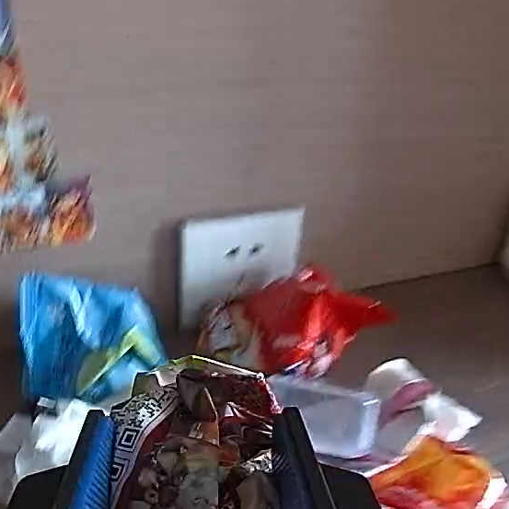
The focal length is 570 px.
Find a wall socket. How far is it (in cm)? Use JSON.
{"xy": [238, 254], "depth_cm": 38.1}
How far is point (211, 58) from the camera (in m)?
0.307
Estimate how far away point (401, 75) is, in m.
0.345
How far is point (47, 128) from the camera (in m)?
0.305
